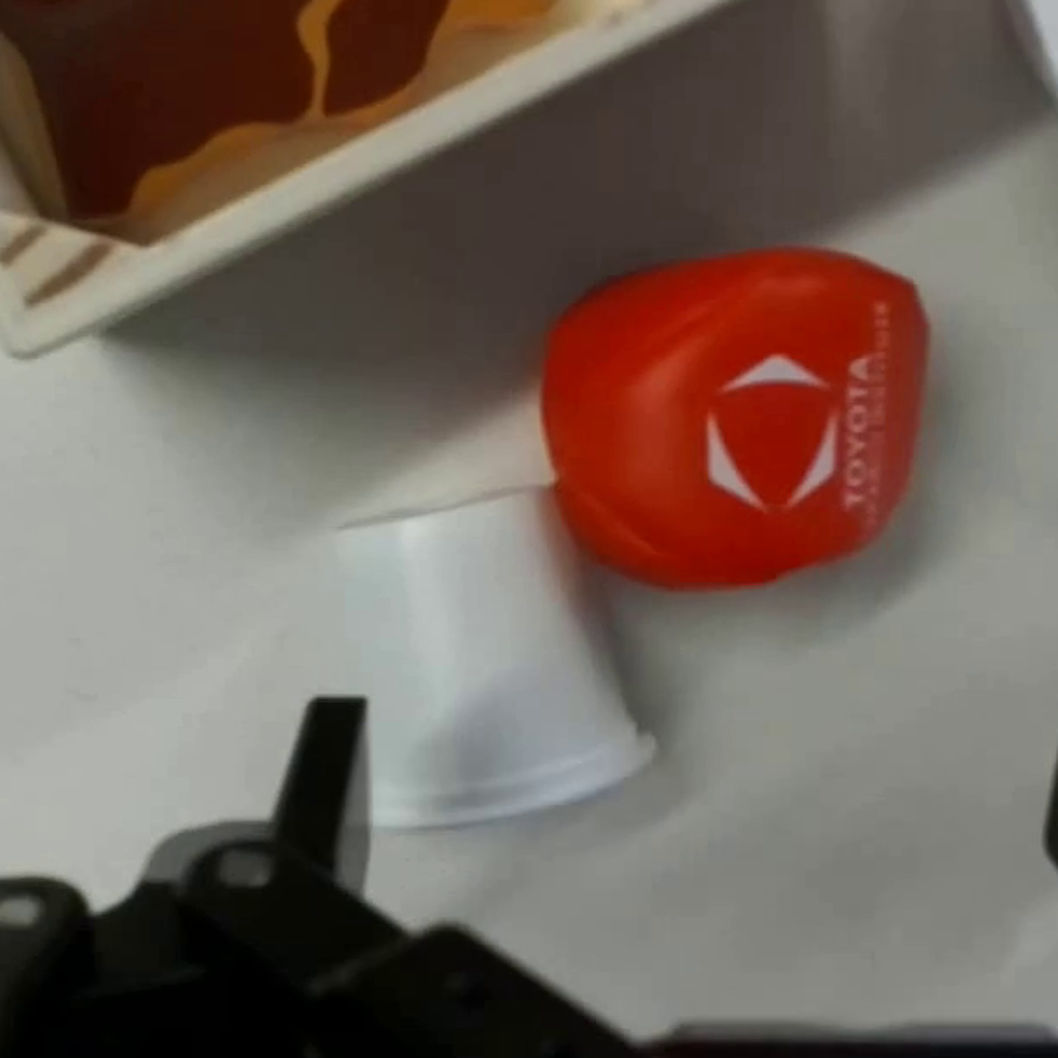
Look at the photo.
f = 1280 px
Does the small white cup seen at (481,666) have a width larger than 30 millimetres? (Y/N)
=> Y
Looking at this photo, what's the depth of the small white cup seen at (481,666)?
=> 21.1 centimetres or so.
